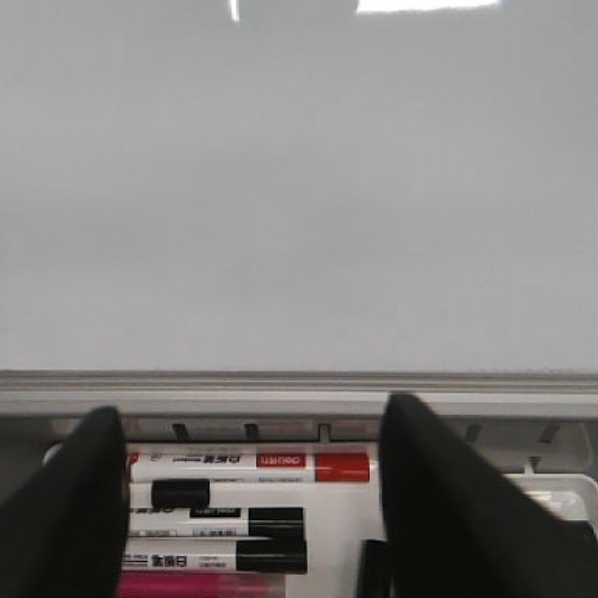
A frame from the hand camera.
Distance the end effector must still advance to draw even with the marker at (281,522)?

24.1 cm.

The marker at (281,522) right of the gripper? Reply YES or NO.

YES.

